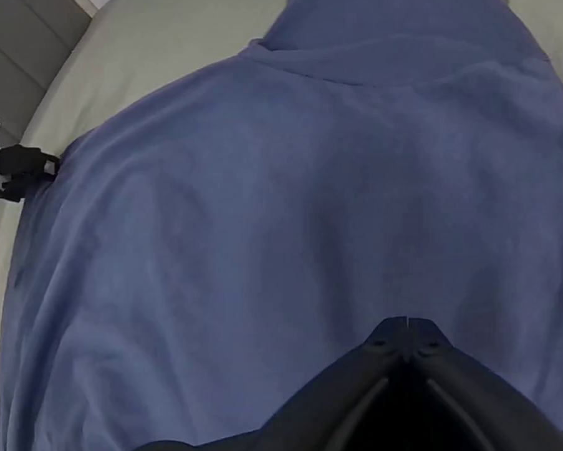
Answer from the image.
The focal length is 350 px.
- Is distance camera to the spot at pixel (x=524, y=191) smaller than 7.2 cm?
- no
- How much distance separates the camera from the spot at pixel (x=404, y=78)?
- Depth: 17.4 cm.
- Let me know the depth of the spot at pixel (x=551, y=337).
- Around 10.3 cm.
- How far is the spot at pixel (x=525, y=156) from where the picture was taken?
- Maybe 12.7 cm.
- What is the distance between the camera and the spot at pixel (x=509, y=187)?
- The depth is 12.9 cm.
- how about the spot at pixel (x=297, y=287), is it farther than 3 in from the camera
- yes
